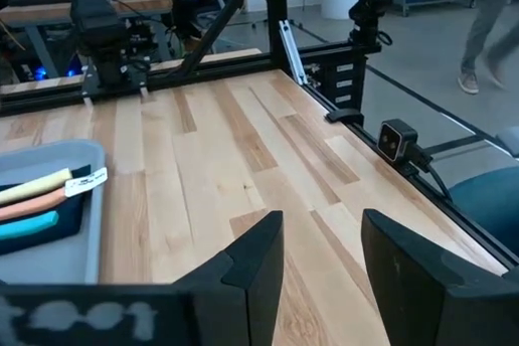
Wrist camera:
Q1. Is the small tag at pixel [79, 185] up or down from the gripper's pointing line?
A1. Down.

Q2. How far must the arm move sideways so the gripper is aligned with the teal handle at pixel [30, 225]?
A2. Left by 296 millimetres.

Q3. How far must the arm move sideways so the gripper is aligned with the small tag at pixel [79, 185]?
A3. Left by 276 millimetres.

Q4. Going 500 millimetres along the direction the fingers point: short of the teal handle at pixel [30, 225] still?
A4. No.

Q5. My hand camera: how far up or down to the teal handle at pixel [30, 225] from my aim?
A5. Down by 121 millimetres.

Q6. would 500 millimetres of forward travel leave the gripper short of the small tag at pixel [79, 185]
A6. No.

